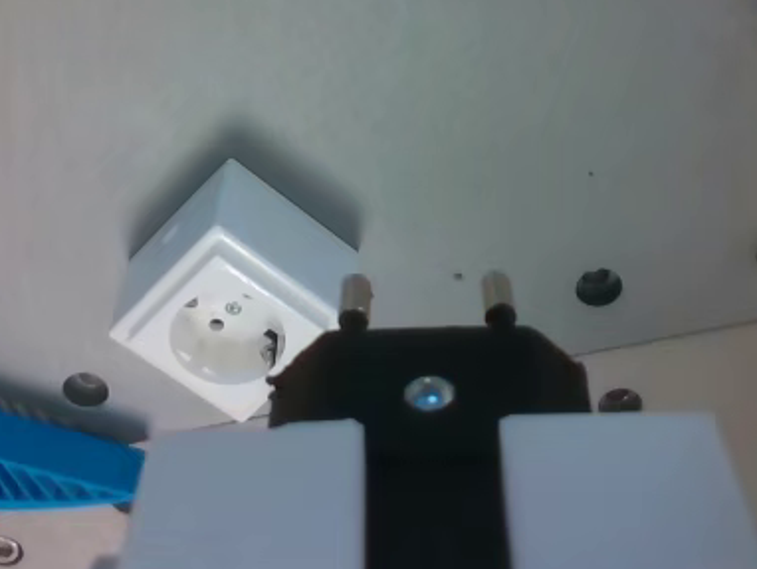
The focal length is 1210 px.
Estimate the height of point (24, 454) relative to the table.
About 2.8 cm.
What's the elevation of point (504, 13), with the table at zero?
About 0.0 cm.
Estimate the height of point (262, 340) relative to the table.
About 3.5 cm.
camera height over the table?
About 38.9 cm.
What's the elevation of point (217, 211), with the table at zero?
About 3.5 cm.
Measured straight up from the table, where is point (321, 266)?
About 2.7 cm.
